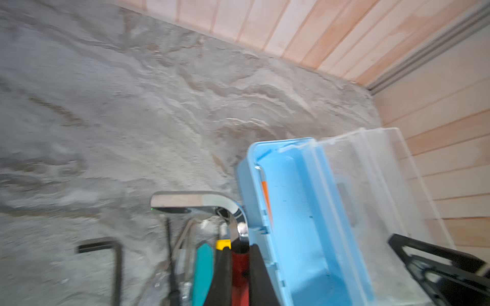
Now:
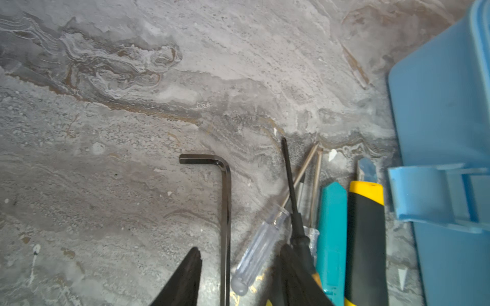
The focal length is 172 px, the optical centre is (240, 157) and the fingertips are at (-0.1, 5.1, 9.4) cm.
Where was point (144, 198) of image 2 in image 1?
[37, 290]
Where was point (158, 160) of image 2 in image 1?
[56, 253]
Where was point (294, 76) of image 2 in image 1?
[176, 173]
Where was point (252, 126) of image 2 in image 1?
[144, 212]
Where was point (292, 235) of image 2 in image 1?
[170, 291]
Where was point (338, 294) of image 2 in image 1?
out of view
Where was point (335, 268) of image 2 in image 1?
out of view
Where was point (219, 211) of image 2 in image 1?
[113, 286]
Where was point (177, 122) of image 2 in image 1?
[78, 219]
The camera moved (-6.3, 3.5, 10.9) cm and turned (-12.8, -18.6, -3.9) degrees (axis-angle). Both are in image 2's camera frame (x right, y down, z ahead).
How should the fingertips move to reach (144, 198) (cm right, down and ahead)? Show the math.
In image 1: (37, 290)
Lens distortion: small
Corrected for the turn = (37, 290) rotated by (12.8, 18.6, 3.9) degrees = (144, 207)
Disparity in y = 207 − 198 = 9 px, too small to triangulate
Depth by eye ≈ 15.0 cm
Right of the camera ≈ -8.3 cm
Down from the camera ≈ 3.3 cm
Offset = (right, down, depth) − fingertips = (-8.3, 3.3, 15.0) − (-0.1, 5.1, 9.4) = (-8.2, -1.8, 5.6) cm
If I closed now, would that point be between the fingertips? no
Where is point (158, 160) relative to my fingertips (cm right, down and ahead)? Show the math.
In image 1: (56, 253)
Lens distortion: small, but non-square pixels can throw off triangulation
Depth by eye ≈ 15.4 cm
Right of the camera = (x − centre x) × depth / focal length = (158 − 240) × 15.4 / 172 = -7.3 cm
Down from the camera = (y − centre y) × depth / focal length = (160 − 157) × 15.4 / 172 = 0.3 cm
Offset = (right, down, depth) − fingertips = (-7.3, 0.3, 15.4) − (-0.1, 5.1, 9.4) = (-7.2, -4.8, 6.0) cm
If I closed now, would that point be between the fingertips? no
